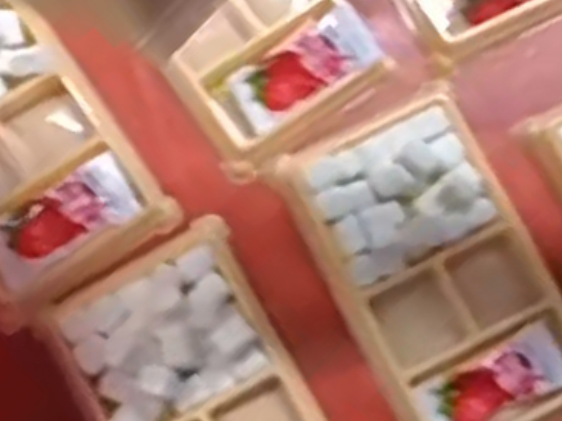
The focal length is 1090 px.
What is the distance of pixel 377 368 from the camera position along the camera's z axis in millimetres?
408

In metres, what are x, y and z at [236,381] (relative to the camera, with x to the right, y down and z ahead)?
(-0.016, 0.064, 0.407)

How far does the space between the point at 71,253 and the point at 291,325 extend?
0.290ft

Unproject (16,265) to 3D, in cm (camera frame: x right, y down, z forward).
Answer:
(-10.0, 2.1, 41.7)

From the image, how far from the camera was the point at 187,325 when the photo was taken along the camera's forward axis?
1.302 ft

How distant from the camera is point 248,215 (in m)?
0.426

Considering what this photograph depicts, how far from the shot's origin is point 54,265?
0.416 m

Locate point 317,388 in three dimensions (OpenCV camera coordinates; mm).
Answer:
(14, 68, 415)

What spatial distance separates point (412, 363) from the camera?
40.3 cm

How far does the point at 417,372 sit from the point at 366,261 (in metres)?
0.046

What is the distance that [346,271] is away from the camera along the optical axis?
0.415 m

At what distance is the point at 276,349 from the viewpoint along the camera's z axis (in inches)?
16.14

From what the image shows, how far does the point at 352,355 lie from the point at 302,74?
11.1 cm

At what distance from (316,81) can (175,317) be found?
10.8 centimetres

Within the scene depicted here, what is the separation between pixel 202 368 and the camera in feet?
1.336

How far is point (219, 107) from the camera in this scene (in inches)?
17.11

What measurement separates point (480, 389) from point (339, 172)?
0.097 meters

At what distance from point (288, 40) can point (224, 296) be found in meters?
0.104
